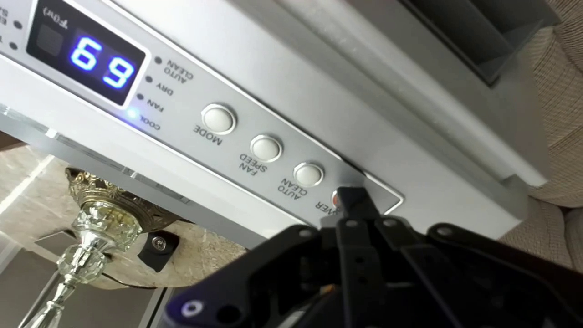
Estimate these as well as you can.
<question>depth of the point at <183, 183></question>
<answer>7.2 inches.</answer>
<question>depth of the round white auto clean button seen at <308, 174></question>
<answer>6.8 inches.</answer>
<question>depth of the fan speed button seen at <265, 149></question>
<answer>6.5 inches.</answer>
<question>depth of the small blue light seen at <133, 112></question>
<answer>6.2 inches.</answer>
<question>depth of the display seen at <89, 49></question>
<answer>5.5 inches.</answer>
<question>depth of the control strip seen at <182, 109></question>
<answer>6.1 inches.</answer>
